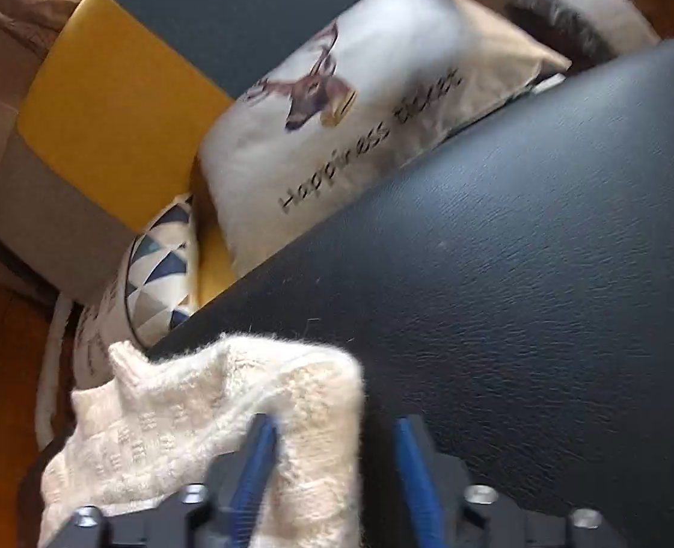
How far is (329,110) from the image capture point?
42.7cm

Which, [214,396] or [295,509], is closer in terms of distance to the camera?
[295,509]

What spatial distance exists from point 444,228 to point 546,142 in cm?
6.5

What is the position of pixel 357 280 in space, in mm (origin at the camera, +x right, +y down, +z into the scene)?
(10, 3, 175)

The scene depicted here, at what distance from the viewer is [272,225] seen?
1.580 ft

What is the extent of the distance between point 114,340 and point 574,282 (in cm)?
70.8

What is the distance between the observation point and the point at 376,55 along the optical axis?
1.306 ft

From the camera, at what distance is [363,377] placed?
0.150 metres

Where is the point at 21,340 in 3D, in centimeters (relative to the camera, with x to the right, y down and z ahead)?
(-128.4, 21.4, 108.3)

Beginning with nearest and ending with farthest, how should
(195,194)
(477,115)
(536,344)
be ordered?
(536,344) < (477,115) < (195,194)

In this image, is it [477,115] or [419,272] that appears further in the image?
[477,115]

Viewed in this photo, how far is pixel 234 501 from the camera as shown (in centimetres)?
6.9

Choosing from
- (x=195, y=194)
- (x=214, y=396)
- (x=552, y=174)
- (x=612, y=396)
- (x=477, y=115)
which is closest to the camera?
(x=612, y=396)

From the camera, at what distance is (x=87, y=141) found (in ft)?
1.979

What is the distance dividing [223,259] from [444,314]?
1.717ft

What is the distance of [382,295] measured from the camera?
16.2 centimetres

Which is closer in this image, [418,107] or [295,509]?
[295,509]

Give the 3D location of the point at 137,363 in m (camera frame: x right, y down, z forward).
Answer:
(-0.138, 0.057, 0.222)

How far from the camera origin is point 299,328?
18.5 centimetres

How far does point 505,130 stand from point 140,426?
11.06 inches

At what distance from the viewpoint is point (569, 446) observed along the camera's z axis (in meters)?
0.091

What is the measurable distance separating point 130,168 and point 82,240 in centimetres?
26.3

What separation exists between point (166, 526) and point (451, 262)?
135 mm
